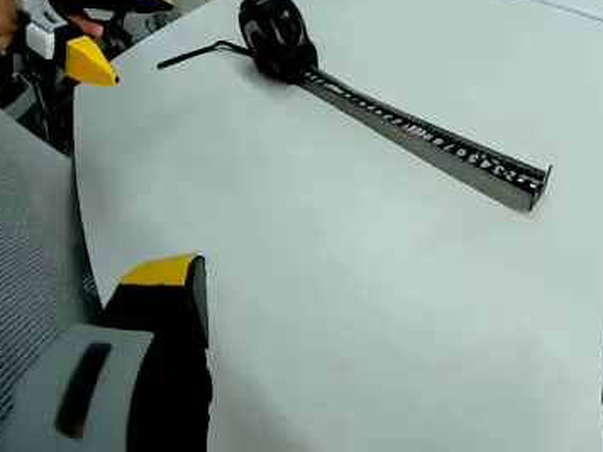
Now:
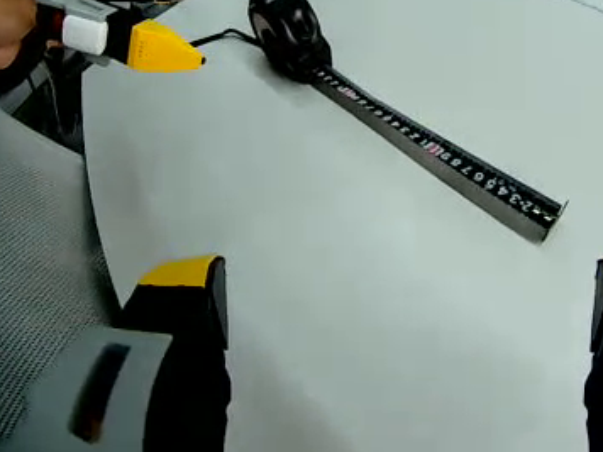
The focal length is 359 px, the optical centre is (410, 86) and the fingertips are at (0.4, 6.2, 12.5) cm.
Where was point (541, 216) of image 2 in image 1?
[526, 184]
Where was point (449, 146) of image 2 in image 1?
[431, 128]
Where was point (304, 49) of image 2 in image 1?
[290, 50]
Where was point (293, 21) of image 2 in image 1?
[281, 20]
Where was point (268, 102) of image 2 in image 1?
[254, 103]
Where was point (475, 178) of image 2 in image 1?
[457, 154]
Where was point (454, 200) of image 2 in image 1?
[438, 177]
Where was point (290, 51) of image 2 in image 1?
[277, 51]
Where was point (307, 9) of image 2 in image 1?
[294, 11]
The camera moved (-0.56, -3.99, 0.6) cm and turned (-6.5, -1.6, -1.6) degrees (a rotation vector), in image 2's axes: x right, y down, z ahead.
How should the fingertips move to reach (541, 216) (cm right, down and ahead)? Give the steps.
In image 1: (526, 184)
Lens distortion: too large to triangulate
Estimated depth: about 20.2 cm
Right of the camera: about 8.1 cm
Down from the camera: about 8.1 cm
Offset = (right, down, depth) - fingertips = (8.1, 8.1, 20.2) - (0.4, 6.2, 12.5) = (7.7, 1.9, 7.7) cm
Between the fingers? no
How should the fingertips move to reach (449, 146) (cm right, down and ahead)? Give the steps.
In image 1: (431, 128)
Lens distortion: small
Corrected for the turn = (431, 128) rotated by (6.5, 1.6, 1.6) degrees = (440, 88)
Disparity in y = 88 - 146 = -58 px
Pixels from centre = 88 - 86 = 2 px
Depth = (focal length * move down - pixels from centre * move ahead) / disparity = (359 * (-3.99) - 2 * 0.6) / (-58) = (-1432.41 - 1.2) / (-58) = -1433.61 / (-58) = 24.7 cm
Right of the camera = (x - centre x) * depth / focal length = (449 - 410) * 24.7 / 359 = 2.7 cm
Down from the camera = (y - centre y) * depth / focal length = (146 - 86) * 24.7 / 359 = 4.1 cm
Offset = (right, down, depth) - fingertips = (2.7, 4.1, 24.7) - (0.4, 6.2, 12.5) = (2.3, -2.1, 12.2) cm
Between the fingers? no
